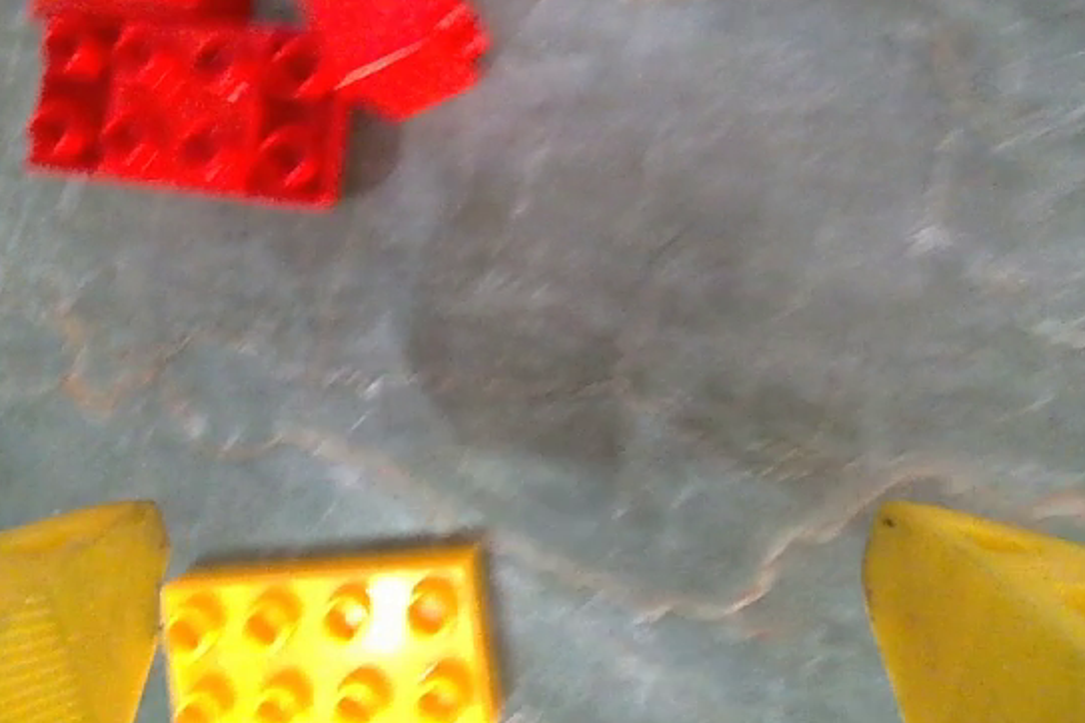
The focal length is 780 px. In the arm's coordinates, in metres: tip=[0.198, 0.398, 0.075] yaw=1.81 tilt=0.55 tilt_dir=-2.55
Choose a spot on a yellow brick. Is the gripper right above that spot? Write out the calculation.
Yellow brick: pixel (370, 642)
Where the gripper would land: (579, 449)
Offset right in the picture: about -0.039 m
Offset up in the picture: about -0.036 m
Picture right, in the arm's axes = (cos(yaw), sin(yaw)) = (cos(1.81), sin(1.81)) = (-0.237, 0.972)
Picture up, in the arm's axes = (-sin(yaw), cos(yaw)) = (-0.972, -0.237)
Move = offset right * picture right + offset up * picture up = -0.039 * (-0.237, 0.972) + (-0.036) * (-0.972, -0.237) = (0.044, -0.029) m
Goal = tip + move = (0.198, 0.398) + (0.044, -0.029) = (0.242, 0.369) m
Length of the move = sqrt(0.044^2 + (-0.029)^2) = 0.053 m
Lined up (within 0.02 m)? 0.053 >= 0.02, so no
